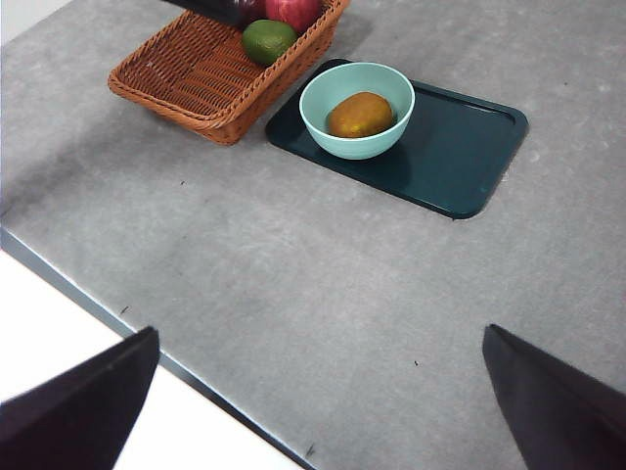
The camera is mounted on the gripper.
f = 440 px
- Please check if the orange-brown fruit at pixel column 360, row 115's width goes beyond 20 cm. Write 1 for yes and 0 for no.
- 0
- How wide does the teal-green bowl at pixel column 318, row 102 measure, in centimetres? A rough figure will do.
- 12 cm
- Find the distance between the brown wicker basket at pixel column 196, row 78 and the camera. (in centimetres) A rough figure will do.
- 59 cm
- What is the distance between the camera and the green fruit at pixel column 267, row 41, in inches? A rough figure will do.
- 21 in
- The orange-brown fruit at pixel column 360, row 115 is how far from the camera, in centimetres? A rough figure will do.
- 46 cm
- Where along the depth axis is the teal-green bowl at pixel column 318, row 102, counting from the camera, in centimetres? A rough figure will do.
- 49 cm
